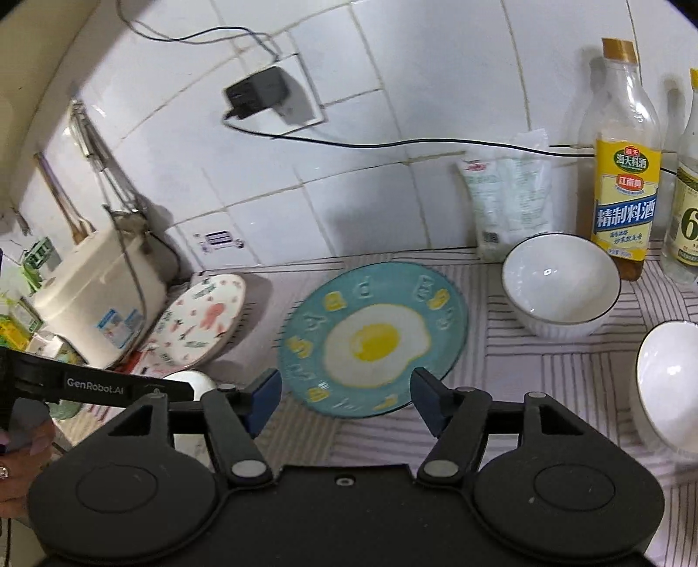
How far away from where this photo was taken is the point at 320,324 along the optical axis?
1.261 feet

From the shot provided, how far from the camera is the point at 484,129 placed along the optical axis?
299 mm

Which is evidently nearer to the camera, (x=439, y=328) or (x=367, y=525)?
(x=367, y=525)

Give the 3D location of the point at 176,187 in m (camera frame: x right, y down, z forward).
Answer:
(-0.295, -0.199, 0.487)

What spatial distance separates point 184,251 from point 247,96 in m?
0.431

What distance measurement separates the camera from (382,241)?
461 millimetres

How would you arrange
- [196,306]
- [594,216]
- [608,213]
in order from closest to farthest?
[608,213], [594,216], [196,306]

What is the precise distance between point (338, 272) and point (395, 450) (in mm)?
274

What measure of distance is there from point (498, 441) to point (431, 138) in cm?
31.7

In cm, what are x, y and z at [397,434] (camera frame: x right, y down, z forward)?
(4.5, 11.8, 26.9)

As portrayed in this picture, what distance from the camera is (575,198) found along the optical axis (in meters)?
0.311

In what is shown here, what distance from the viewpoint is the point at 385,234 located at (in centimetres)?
45.0

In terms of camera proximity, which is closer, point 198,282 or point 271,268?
point 271,268

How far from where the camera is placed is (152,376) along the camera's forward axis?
0.452 m

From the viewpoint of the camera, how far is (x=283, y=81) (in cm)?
30.5

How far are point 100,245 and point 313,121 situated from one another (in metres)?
0.427

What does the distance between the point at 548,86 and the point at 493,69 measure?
0.063 m

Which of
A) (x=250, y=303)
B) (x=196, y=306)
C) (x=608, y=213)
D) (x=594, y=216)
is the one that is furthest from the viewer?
(x=196, y=306)

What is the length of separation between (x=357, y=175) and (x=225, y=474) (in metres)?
0.393

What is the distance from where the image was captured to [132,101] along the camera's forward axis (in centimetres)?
36.6

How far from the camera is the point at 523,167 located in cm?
28.4

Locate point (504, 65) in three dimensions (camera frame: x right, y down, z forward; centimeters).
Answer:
(16.1, -24.1, 23.6)
